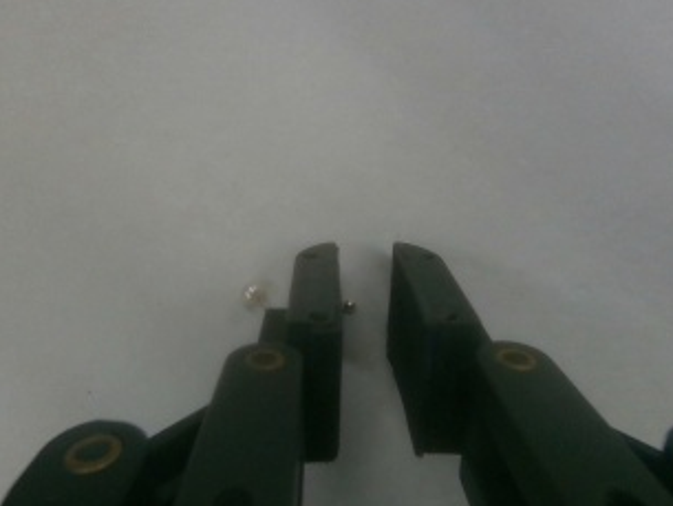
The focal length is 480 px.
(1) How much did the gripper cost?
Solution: The photo can't tell us what the gripper cost.
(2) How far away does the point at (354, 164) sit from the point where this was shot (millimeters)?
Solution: 121 mm
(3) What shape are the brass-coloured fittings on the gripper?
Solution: Round, like rings
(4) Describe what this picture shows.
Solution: A dark two-fingered gripper is held over a plain pale grey surface, with a tiny shiny speck between its fingers and another small pale one to the left.
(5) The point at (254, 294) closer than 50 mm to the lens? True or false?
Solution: False
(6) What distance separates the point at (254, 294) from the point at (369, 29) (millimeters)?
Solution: 74 mm
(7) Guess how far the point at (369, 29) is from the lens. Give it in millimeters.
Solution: 124 mm
